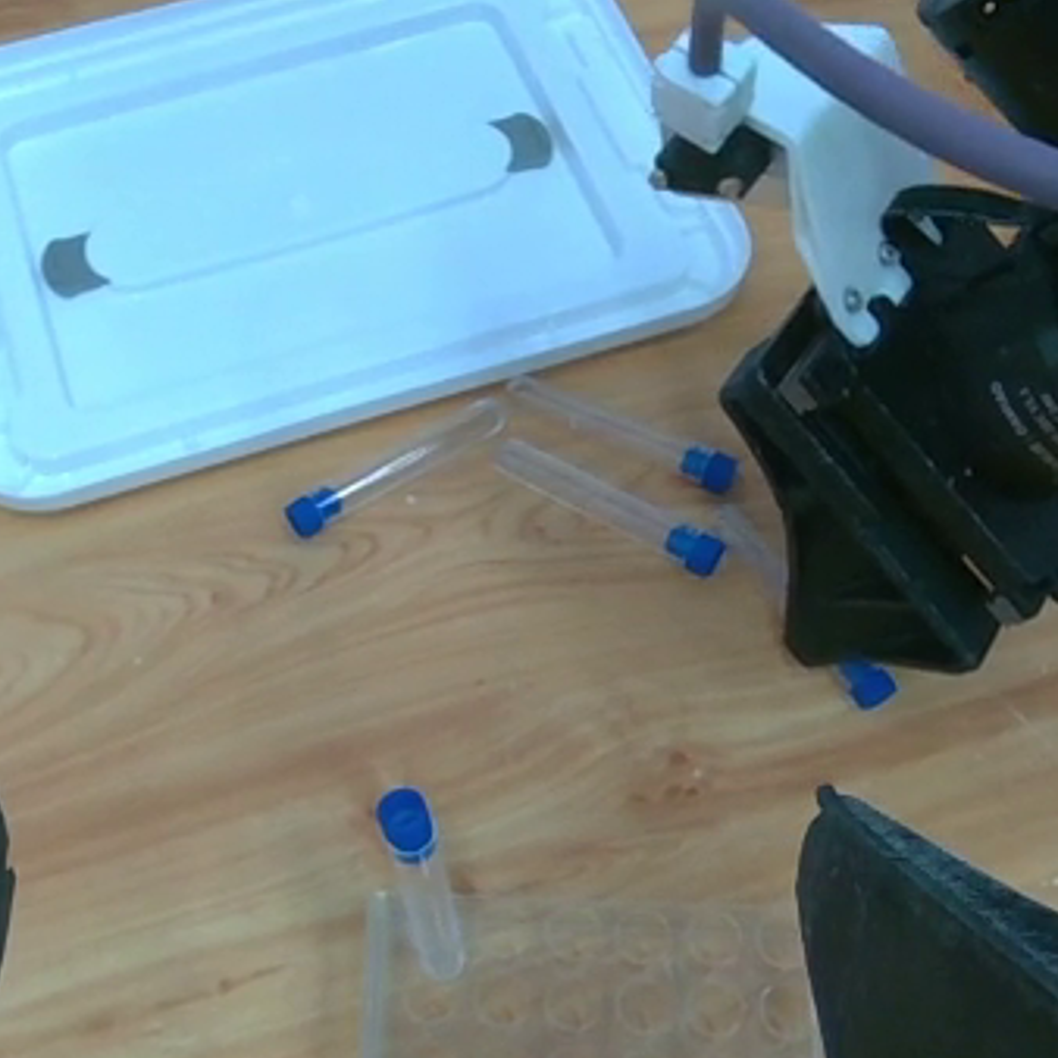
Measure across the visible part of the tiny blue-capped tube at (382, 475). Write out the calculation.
Real size ≈ 8.8 cm
Opposite edges: (288, 525), (504, 412)
Size in pixels = √((504 − 288)² + (525 − 412)²) = 244 px
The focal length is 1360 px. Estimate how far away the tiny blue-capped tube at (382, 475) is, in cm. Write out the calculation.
Depth = focal length × real size ÷ size in pixels = 1360 × 8.8 ÷ 244 = 49.0 cm
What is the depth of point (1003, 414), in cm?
31.0
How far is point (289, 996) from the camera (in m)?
0.40
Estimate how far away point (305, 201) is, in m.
0.52
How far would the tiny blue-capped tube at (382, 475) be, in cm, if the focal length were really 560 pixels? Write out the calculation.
Depth = focal length × real size ÷ size in pixels = 560 × 8.8 ÷ 244 = 20.2 cm
